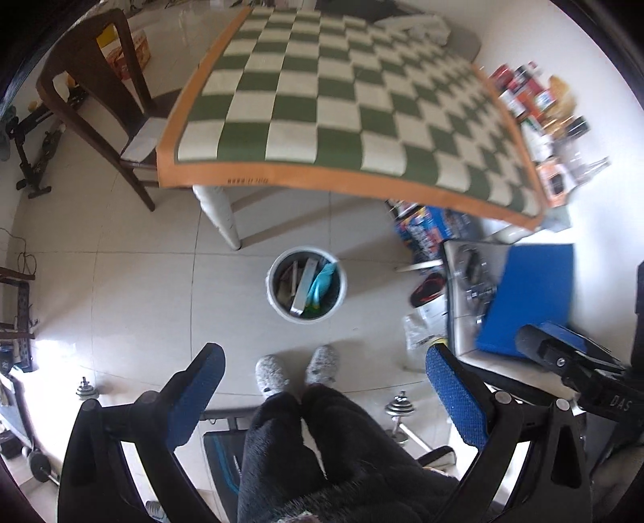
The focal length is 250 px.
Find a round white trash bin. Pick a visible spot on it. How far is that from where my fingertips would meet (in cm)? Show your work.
Where the fingertips would meet: pixel (323, 337), depth ≈ 13.1 cm
Round white trash bin: pixel (277, 300), depth ≈ 76.9 cm
Forward = object depth - fingertip depth = 76.9 - 13.1 = 63.8 cm
Right of the fingertips ≈ -14.7 cm
Down from the fingertips ≈ 5.1 cm
Distance = √(forward² + right² + down²) = √(63.8² + (-14.7)² + 5.1²) = 65.7 cm
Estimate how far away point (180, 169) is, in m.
0.31
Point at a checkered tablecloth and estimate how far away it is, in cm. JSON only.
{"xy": [322, 97], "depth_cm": 36.4}
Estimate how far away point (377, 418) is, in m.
1.01
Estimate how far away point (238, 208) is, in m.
1.03
